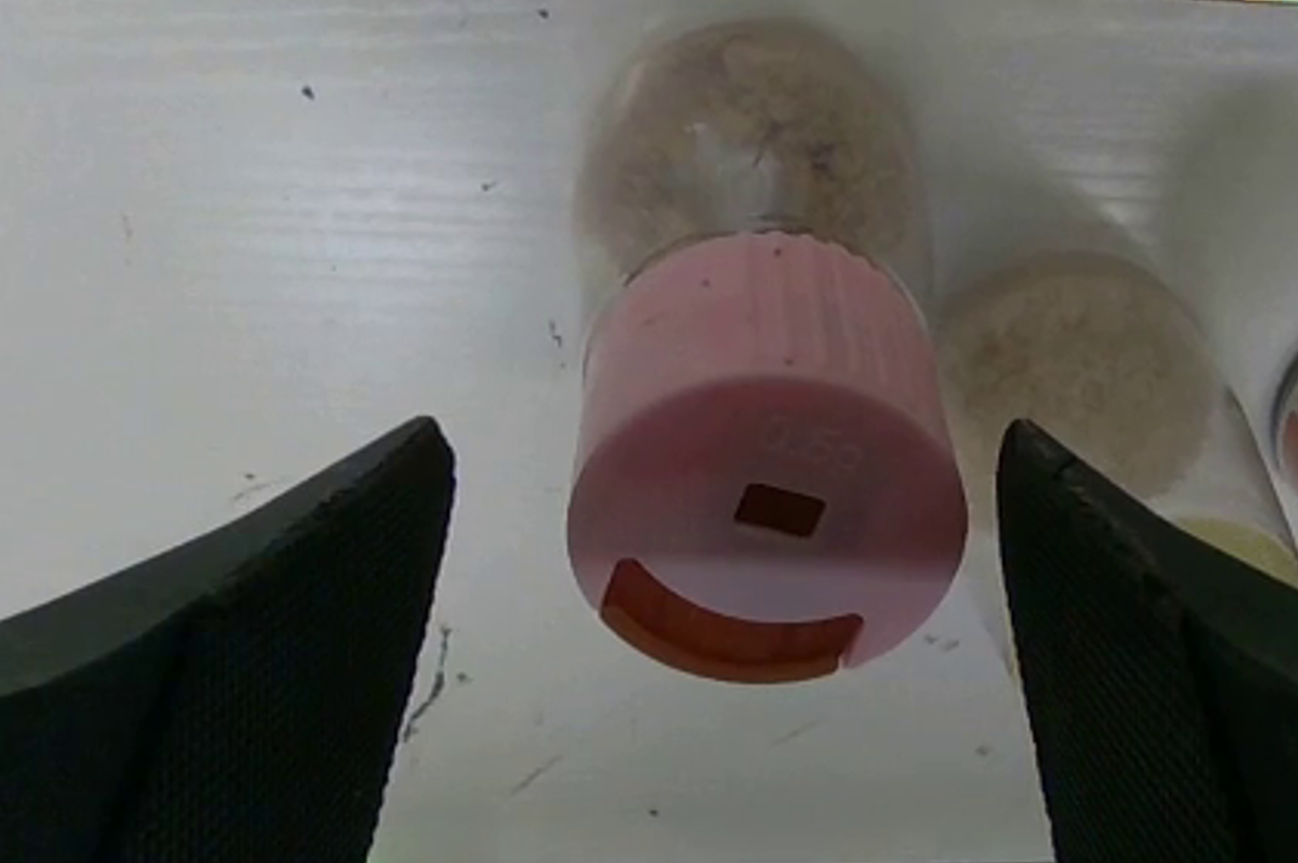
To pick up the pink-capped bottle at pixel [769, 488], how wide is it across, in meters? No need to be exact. 0.04
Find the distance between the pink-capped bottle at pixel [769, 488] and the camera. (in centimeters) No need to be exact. 14
